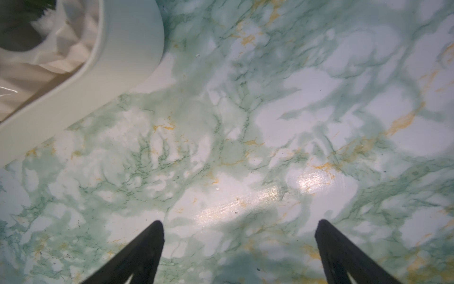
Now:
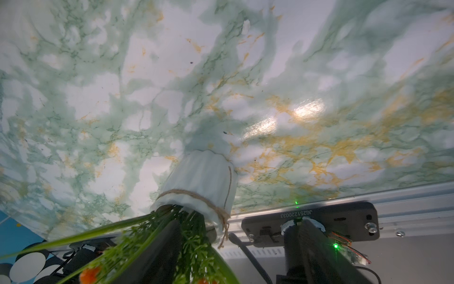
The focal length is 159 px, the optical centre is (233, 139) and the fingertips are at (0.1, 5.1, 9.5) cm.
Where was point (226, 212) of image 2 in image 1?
out of view
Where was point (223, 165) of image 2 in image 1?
out of view
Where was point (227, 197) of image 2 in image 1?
out of view
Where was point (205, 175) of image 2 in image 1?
out of view
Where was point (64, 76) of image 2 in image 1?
[113, 207]
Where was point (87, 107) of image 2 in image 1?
[124, 233]
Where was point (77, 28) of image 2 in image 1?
[141, 178]
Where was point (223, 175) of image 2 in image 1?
out of view
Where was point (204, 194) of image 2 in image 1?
out of view
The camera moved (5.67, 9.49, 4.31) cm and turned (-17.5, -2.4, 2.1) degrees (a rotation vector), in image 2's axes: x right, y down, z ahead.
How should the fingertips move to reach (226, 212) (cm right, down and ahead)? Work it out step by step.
In image 1: out of view, so can't triangulate
Depth ≈ 17.3 cm
Right of the camera ≈ -0.8 cm
Down from the camera ≈ 7.4 cm
Offset = (right, down, depth) - fingertips = (-0.8, 7.4, 17.3) - (0.1, 5.1, 9.5) = (-0.9, 2.3, 7.8) cm
If I closed now, would that point be between the fingertips? no
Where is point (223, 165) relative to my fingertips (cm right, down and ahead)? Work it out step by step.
In image 1: out of view, so can't triangulate
Depth ≈ 20.3 cm
Right of the camera ≈ -1.3 cm
Down from the camera ≈ 3.1 cm
Offset = (right, down, depth) - fingertips = (-1.3, 3.1, 20.3) - (0.1, 5.1, 9.5) = (-1.4, -2.0, 10.8) cm
If I closed now, would that point be between the fingertips? no
